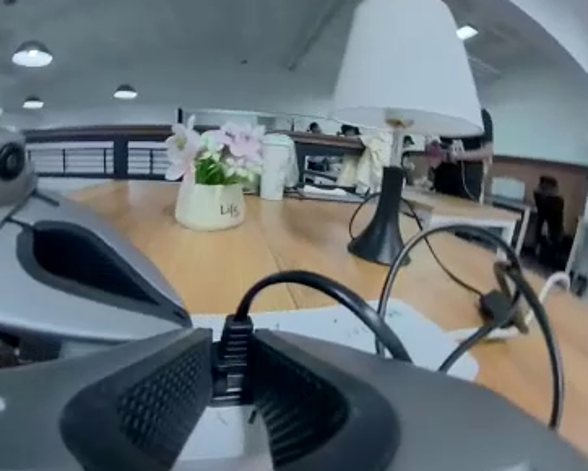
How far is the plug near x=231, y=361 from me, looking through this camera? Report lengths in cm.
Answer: 10.5
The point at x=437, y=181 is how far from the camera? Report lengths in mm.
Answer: 1933
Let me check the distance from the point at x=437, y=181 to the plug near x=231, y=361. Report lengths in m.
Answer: 2.246
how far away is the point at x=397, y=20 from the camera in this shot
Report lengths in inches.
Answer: 9.0
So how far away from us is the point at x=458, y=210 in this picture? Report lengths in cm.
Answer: 121.4
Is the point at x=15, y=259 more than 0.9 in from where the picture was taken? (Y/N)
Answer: Y
